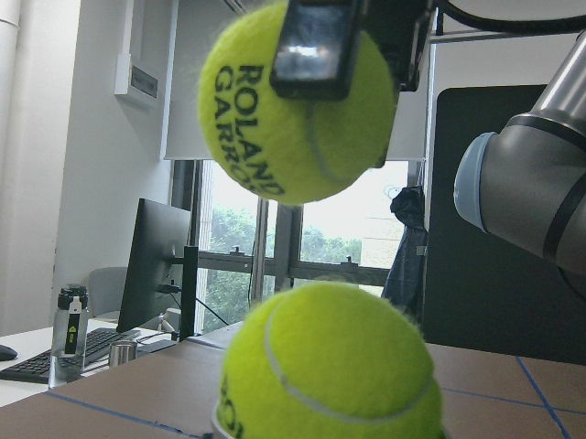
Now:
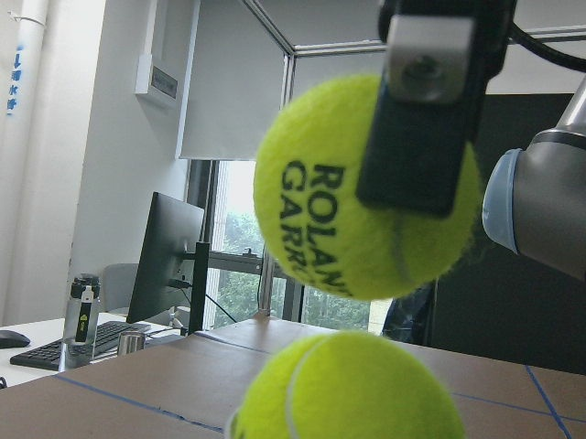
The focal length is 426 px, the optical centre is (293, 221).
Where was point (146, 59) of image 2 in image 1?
[124, 59]
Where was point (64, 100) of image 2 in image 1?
[41, 102]
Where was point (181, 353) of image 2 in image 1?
[174, 361]
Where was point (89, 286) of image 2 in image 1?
[76, 297]
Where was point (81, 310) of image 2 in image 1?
[69, 322]
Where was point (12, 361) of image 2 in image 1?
[0, 376]
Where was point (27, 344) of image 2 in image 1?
[14, 357]
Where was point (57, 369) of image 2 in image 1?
[47, 382]
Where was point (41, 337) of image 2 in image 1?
[28, 349]
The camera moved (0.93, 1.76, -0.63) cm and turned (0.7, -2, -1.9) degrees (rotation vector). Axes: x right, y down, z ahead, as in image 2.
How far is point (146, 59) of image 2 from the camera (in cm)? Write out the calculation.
Match in image 1: (124, 59)
Lens distortion: small
Corrected for the turn = (124, 59) rotated by (-0.7, 2, 1.9) degrees = (147, 62)
Shift in y = 62 - 59 = 3 px, too small to triangulate
Depth ≈ 256.3 cm
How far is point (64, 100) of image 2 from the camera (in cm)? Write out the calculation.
Match in image 1: (41, 102)
Lens distortion: small
Corrected for the turn = (41, 102) rotated by (-0.7, 2, 1.9) degrees = (65, 102)
Shift in y = 102 - 100 = 2 px, too small to triangulate
Depth ≈ 230.3 cm
